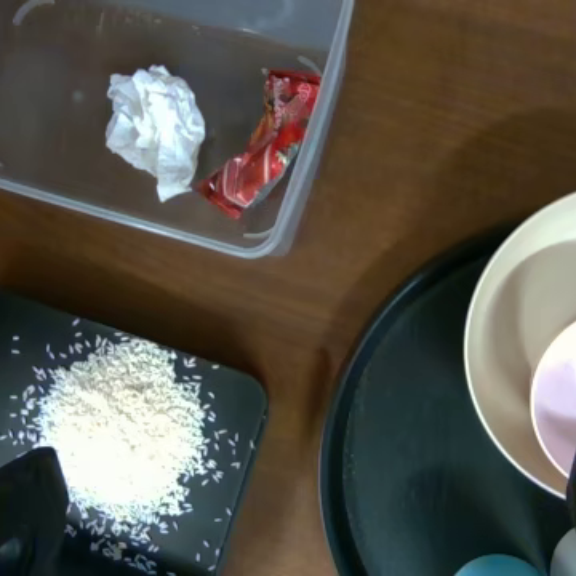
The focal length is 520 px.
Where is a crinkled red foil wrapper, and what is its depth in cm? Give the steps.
Position in the image: (236, 186)
Endpoints: (220, 208), (307, 74)
Span in the image = sqrt((307 - 220)^2 + (208 - 74)^2) = 160 px
True span ≈ 11.5 cm
Depth = focal length * true span / span in the image = 520 * 11.5 / 160 = 37.4 cm
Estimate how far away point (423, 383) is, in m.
0.375
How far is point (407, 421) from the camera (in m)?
0.374
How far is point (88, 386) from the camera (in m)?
0.399
